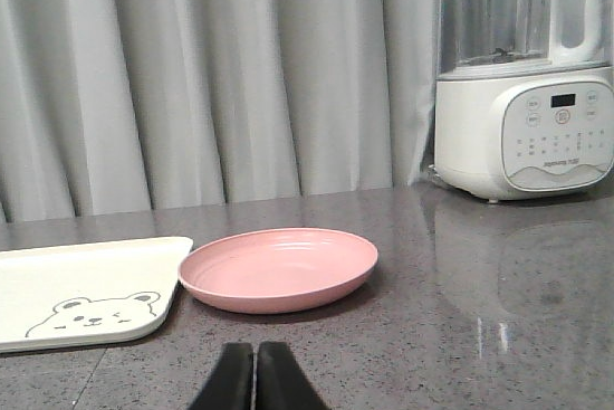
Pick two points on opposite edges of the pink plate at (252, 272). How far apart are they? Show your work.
True size ~ 18.8 cm
Opposite edges: (180, 278), (375, 263)
Apparent size = sqrt((375 - 180)**2 + (278 - 263)**2) = 196 px
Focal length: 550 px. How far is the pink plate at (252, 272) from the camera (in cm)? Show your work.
Distance from the camera = focal length * true size / apparent size = 550 * 18.8 / 196 = 52.8 cm
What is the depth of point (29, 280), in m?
0.631
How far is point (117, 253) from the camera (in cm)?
69.6
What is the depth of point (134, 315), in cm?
50.9
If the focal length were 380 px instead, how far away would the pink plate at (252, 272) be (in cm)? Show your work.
Distance from the camera = focal length * true size / apparent size = 380 * 18.8 / 196 = 36.4 cm
